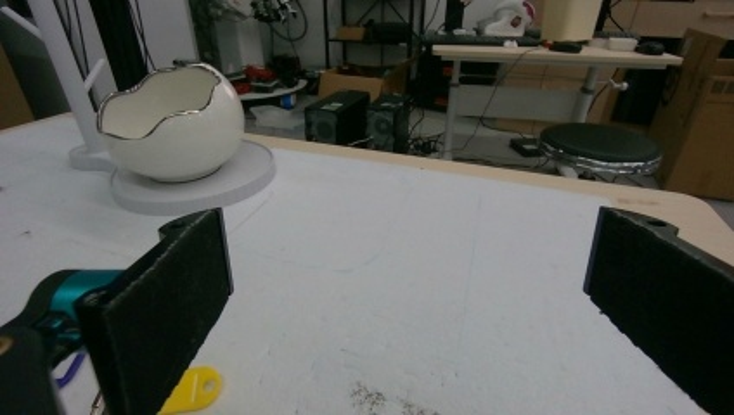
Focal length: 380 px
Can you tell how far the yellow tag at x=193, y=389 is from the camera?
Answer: 193 millimetres
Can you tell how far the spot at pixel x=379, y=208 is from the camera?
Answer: 360 millimetres
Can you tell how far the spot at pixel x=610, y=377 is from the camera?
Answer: 205 millimetres
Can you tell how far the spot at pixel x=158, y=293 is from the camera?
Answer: 62 millimetres
